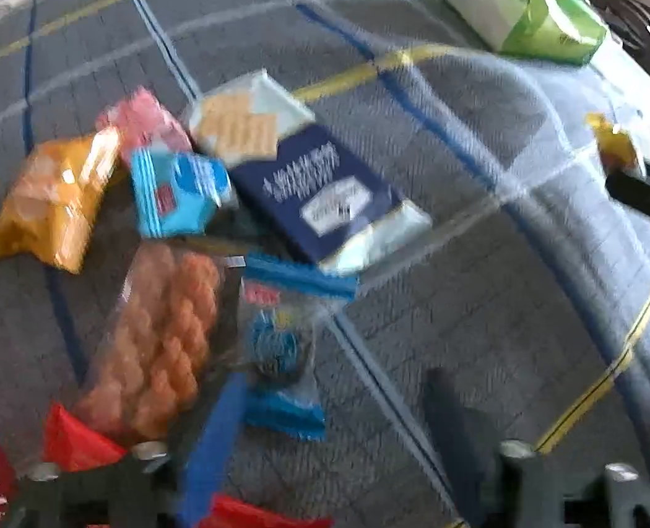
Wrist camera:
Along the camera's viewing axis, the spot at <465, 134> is 200 mm out.
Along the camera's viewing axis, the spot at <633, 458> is 134 mm out.
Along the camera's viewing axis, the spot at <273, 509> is 118 mm out.
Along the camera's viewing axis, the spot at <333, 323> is 150 mm out.
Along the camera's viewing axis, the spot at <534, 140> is 207 mm out.
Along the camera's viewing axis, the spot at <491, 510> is 58 mm out.
